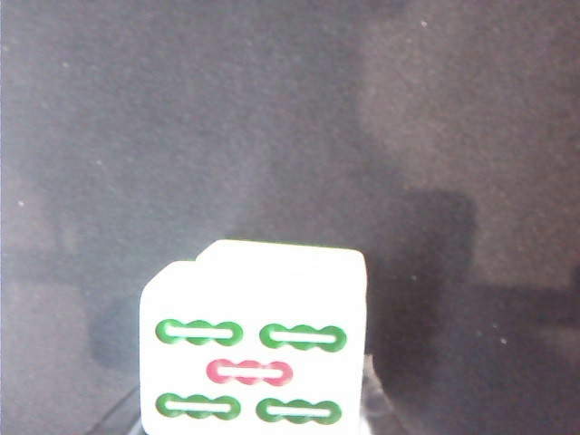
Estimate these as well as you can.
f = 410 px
Q: Quick one: depth of the spot at (559,198), in cm? Digits only.
A: 11.3
Q: How far is the spot at (463,161) from where the picture was taken, in cm? Digits only.
A: 11.5
Q: Along the viewing direction, how far away is the spot at (70,218), in cm? Digits only.
A: 13.2
Q: What depth does the camera see the spot at (90,158) at, in cm? Digits only.
A: 12.8
